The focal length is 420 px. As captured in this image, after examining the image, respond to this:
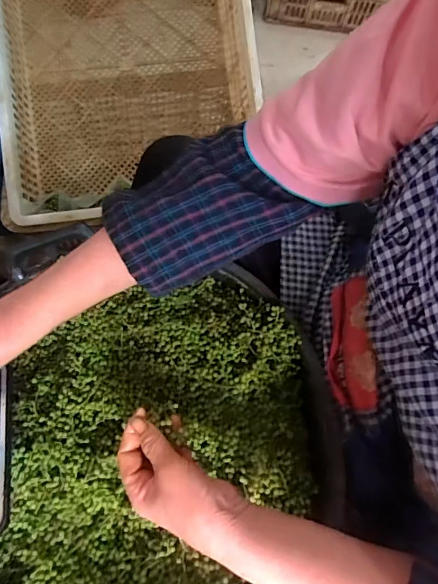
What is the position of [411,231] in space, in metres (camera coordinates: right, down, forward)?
(0.115, -0.038, 0.262)

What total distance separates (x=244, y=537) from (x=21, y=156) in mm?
675

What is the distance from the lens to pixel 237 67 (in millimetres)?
784

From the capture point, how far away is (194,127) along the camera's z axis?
0.882 meters

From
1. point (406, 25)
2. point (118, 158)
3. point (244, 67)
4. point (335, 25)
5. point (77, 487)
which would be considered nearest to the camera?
point (406, 25)

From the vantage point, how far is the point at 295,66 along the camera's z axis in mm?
1344

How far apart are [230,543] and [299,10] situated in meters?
1.557

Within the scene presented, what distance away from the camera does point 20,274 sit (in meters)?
0.512

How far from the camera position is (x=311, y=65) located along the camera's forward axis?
4.541ft

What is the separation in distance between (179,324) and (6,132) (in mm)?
466

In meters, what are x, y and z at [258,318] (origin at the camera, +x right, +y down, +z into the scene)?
(0.042, 0.028, 0.484)

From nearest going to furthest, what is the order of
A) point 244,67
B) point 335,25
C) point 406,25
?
point 406,25 < point 244,67 < point 335,25

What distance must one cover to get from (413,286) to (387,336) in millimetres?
82

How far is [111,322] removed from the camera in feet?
1.608

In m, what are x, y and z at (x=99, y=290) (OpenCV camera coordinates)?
(-0.101, -0.002, 0.348)

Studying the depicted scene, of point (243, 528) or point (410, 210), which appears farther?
point (243, 528)

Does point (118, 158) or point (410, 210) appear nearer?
point (410, 210)

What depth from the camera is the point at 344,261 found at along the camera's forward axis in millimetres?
512

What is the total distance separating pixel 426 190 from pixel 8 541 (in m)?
0.521

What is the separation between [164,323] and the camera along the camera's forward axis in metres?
0.482

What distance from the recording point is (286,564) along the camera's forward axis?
0.313 metres

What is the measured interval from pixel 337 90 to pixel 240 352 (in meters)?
0.288

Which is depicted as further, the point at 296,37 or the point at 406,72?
the point at 296,37
